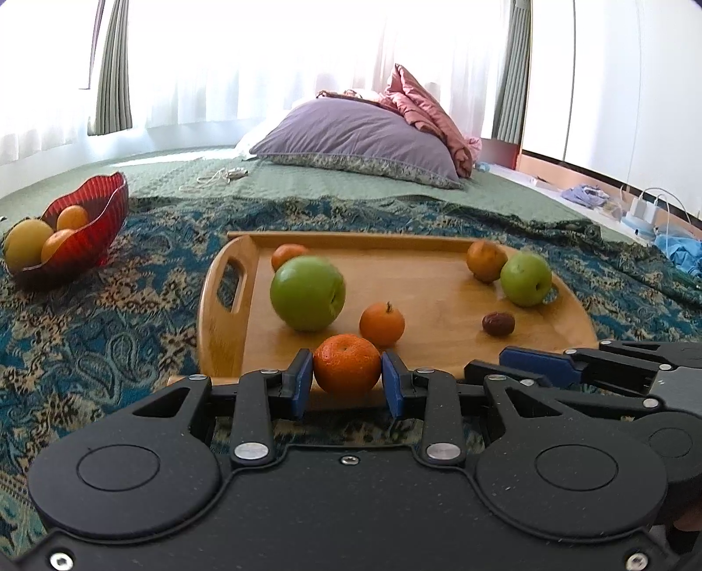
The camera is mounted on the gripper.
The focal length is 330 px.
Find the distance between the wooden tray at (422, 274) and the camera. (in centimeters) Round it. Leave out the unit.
36

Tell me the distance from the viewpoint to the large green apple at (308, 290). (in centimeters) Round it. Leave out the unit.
23

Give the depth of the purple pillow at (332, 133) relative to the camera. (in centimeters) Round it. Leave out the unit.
95

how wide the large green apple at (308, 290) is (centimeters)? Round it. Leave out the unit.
5

